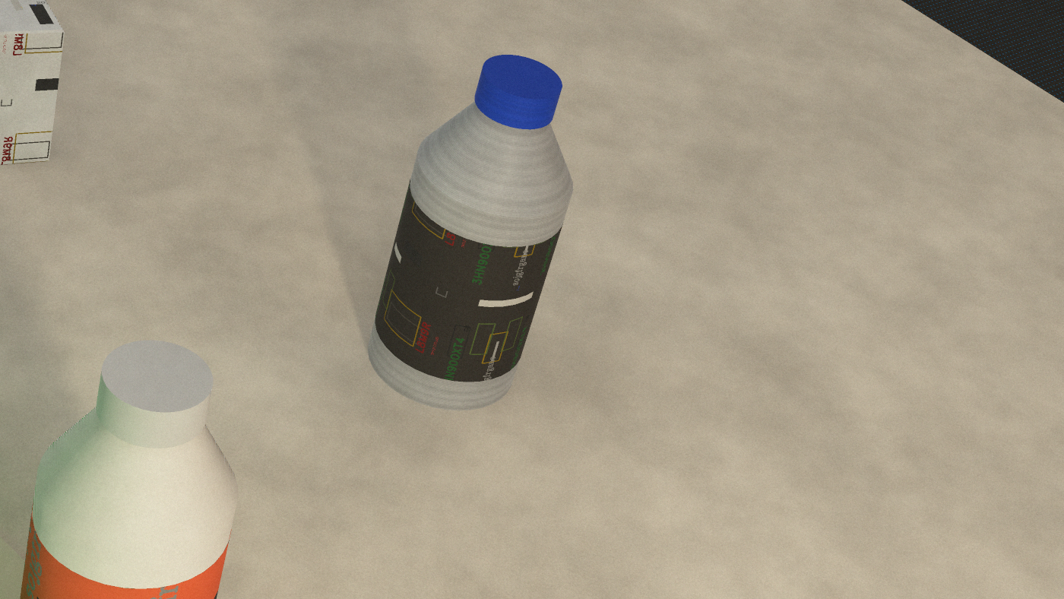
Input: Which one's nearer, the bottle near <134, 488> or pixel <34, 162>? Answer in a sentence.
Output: The bottle near <134, 488> and pixel <34, 162> differ in depth, and the closer of them is the bottle near <134, 488>.
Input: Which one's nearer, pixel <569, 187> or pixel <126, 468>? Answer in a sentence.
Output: Pixel <569, 187> and pixel <126, 468> differ in depth, and the closer of them is pixel <126, 468>.
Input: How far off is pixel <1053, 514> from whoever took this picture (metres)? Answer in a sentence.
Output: Pixel <1053, 514> is at a depth of 0.798m.
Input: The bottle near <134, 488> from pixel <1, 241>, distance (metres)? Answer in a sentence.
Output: The Euclidean distance from the bottle near <134, 488> to pixel <1, 241> measures 0.280m.
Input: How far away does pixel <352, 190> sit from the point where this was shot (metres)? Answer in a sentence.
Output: In camera coordinates, pixel <352, 190> has a depth of 0.859m.
